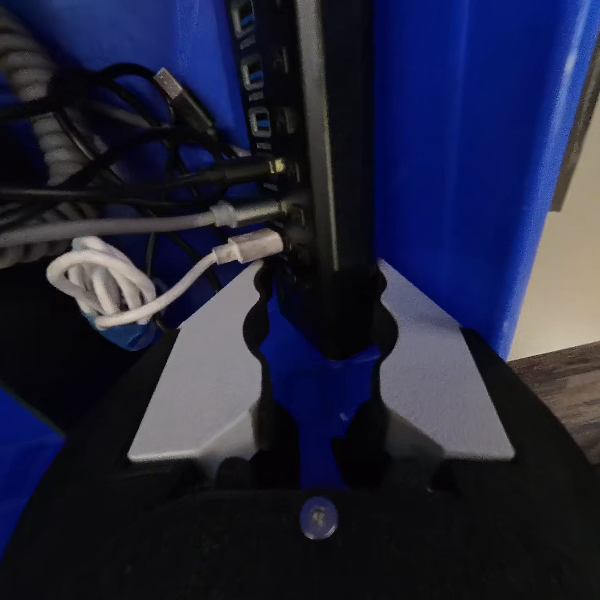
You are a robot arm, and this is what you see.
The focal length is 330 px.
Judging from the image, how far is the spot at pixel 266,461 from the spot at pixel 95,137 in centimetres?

around 12.9 cm

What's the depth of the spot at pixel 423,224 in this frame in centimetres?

around 9.9 cm

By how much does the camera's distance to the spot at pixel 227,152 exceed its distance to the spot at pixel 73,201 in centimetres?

around 4.2 cm

